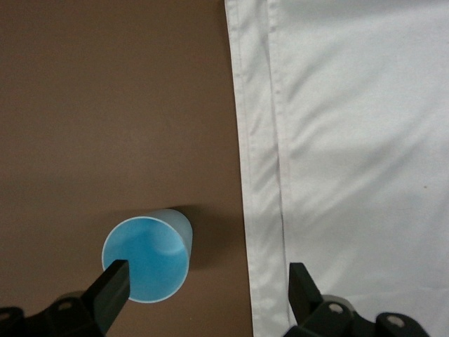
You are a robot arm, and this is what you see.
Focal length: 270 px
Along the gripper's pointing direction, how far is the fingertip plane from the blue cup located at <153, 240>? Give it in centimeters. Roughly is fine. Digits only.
15
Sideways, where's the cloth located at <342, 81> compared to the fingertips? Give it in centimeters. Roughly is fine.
right by 13
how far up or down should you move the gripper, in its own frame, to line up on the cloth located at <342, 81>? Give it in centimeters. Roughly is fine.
up by 15
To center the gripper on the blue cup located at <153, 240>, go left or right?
left
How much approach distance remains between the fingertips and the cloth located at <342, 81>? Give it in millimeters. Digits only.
142
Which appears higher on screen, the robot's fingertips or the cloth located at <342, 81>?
the cloth located at <342, 81>
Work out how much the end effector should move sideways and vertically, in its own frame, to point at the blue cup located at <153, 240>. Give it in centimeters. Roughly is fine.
left by 8, down by 3
